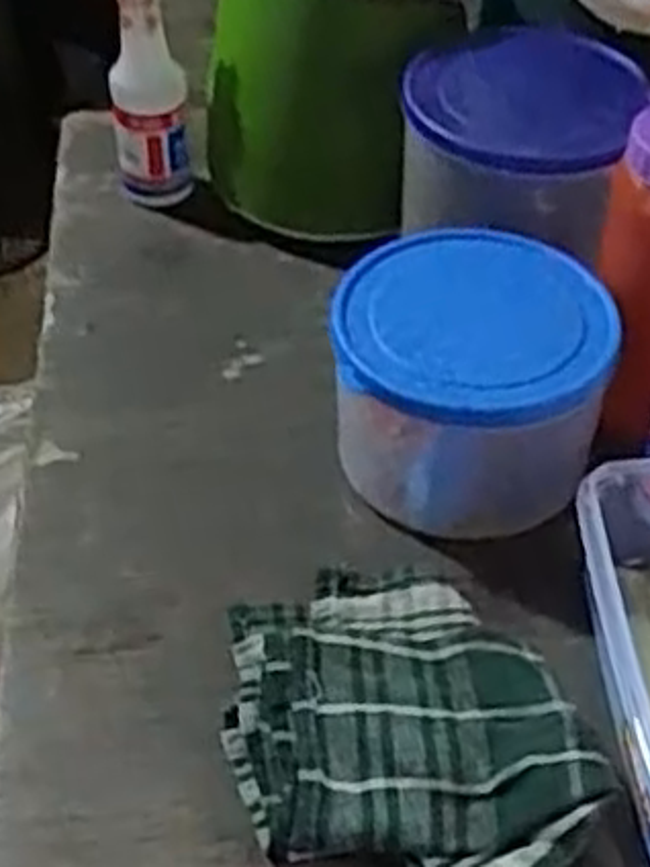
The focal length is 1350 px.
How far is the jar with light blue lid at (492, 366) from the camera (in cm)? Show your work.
Opposite edges: (474, 229), (474, 539)
Real size ≈ 15.8 cm
Apparent size = 539 - 229 = 310 px
Distance from the camera = focal length * real size / apparent size = 1350 * 15.8 / 310 = 68.8 cm
